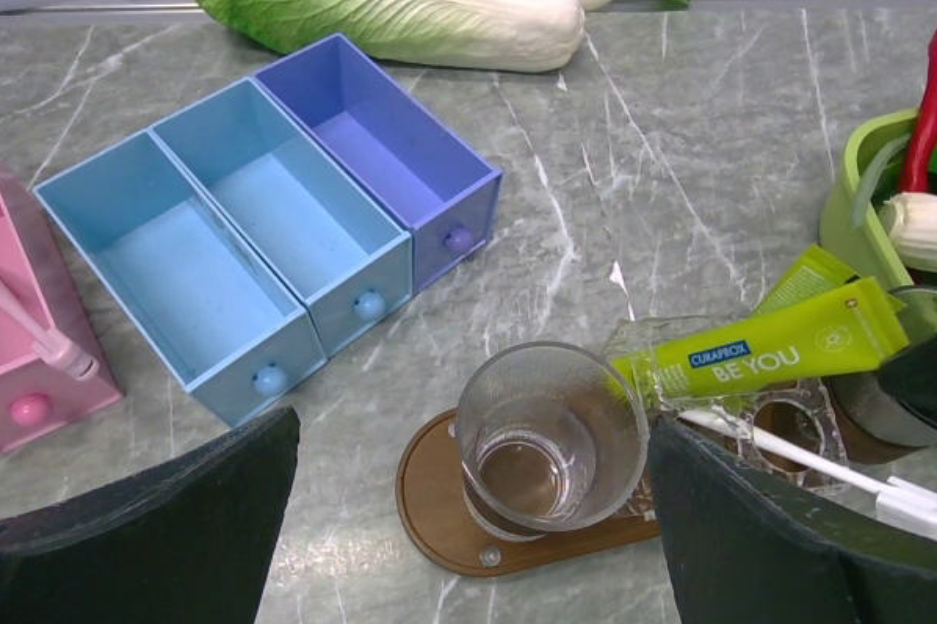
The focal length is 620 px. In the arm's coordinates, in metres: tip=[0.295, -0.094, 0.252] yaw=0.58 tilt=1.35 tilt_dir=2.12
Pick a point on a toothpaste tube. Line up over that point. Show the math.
Toothpaste tube: at (840, 331)
Going straight down, the gripper lands at: (438, 559)
Gap right in the image ≈ 0.161 m
Gap up in the image ≈ 0.076 m
Image right, in the arm's axes = (cos(yaw), sin(yaw)) = (cos(0.58), sin(0.58)) = (0.836, 0.548)
Image up, in the arm's axes = (-sin(yaw), cos(yaw)) = (-0.548, 0.836)
Move = gap right × image right + gap up × image up = 0.161 × (0.836, 0.548) + 0.076 × (-0.548, 0.836) = (0.093, 0.152) m
New position = tip + move = (0.295, -0.094) + (0.093, 0.152) = (0.388, 0.058) m
Distance to move = √(0.093² + 0.152²) = 0.178 m
Lined up before the move (within 0.02 m)? 0.178 ≥ 0.02, so no
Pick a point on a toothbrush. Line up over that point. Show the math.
Toothbrush: at (54, 347)
Going straight down, the gripper lands at: (438, 559)
Gap right in the image ≈ -0.199 m
Gap up in the image ≈ 0.086 m
Image right, in the arm's axes = (cos(yaw), sin(yaw)) = (cos(0.58), sin(0.58)) = (0.836, 0.548)
Image up, in the arm's axes = (-sin(yaw), cos(yaw)) = (-0.548, 0.836)
Move = gap right × image right + gap up × image up = -0.199 × (0.836, 0.548) + 0.086 × (-0.548, 0.836) = (-0.213, -0.037) m
New position = tip + move = (0.295, -0.094) + (-0.213, -0.037) = (0.082, -0.131) m
Distance to move = √((-0.213)² + (-0.037)²) = 0.216 m
Lined up before the move (within 0.02 m)? 0.216 ≥ 0.02, so no
